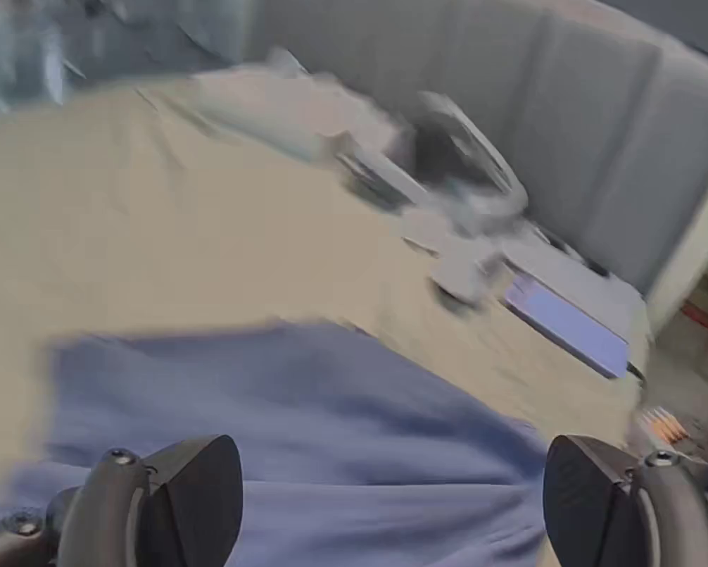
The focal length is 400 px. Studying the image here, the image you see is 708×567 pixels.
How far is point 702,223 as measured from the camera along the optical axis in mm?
426

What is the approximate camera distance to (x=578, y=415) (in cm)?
32.1

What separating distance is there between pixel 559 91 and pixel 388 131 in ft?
0.860

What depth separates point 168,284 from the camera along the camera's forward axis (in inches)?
13.87

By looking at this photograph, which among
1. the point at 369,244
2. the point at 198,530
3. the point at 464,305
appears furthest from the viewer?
the point at 369,244

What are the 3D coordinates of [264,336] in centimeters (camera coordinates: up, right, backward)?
(-4.3, -7.3, -32.1)

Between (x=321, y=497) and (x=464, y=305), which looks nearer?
(x=321, y=497)

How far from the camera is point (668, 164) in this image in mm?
418

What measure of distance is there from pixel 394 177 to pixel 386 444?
36.3 centimetres

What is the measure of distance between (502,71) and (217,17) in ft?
11.529

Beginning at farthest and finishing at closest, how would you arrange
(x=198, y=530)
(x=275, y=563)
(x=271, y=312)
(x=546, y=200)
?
1. (x=546, y=200)
2. (x=271, y=312)
3. (x=275, y=563)
4. (x=198, y=530)

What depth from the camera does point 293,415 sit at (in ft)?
0.899

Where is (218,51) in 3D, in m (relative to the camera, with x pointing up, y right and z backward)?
(2.057, -1.278, -3.100)

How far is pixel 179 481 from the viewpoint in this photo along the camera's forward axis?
7.8cm

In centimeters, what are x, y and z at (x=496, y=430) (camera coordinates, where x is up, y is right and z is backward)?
(-10.5, 9.7, -25.6)

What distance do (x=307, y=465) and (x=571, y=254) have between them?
49.8 cm

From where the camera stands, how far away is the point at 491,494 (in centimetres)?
23.2

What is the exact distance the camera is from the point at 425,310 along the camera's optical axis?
0.397 metres

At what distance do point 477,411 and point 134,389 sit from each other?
0.250 metres

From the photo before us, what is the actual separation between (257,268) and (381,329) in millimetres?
138

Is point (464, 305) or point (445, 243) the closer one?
point (464, 305)

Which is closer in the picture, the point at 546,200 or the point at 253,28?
the point at 546,200

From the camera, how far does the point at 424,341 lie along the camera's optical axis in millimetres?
363
